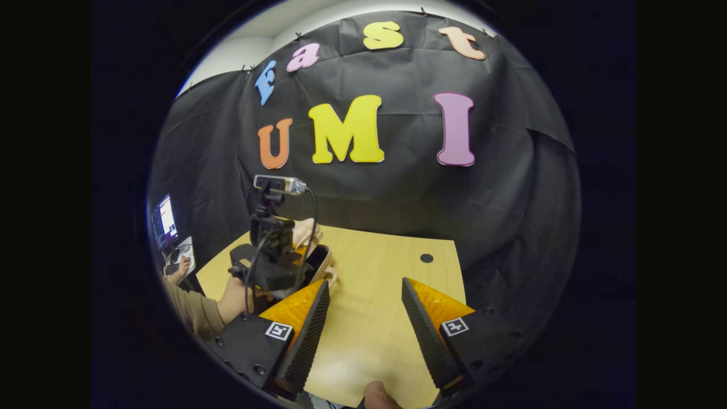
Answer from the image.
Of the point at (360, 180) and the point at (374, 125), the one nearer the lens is the point at (374, 125).
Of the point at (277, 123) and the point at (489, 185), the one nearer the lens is the point at (489, 185).
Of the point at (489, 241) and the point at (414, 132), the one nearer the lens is the point at (414, 132).
